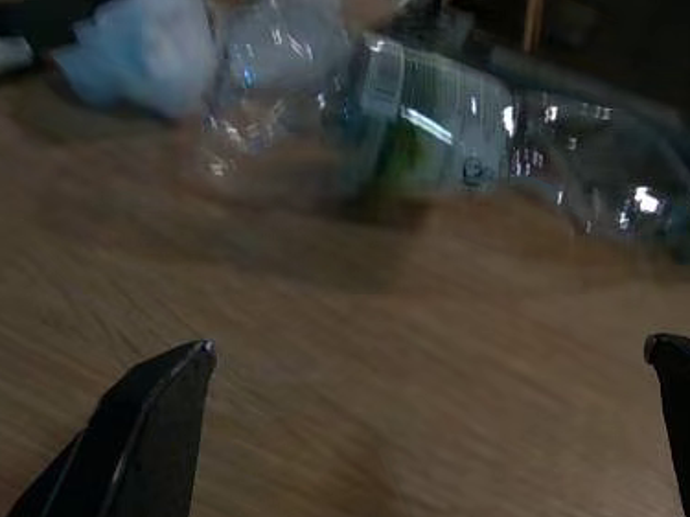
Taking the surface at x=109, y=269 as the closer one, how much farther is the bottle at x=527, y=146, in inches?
roughly 1.6 in
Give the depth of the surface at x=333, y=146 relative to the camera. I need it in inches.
roughly 10.0 in
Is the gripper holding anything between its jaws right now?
No, there's only bare surface between the jaws.
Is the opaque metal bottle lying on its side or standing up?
It's lying on its side, but it's clear plastic rather than opaque metal.
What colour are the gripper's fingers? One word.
Black
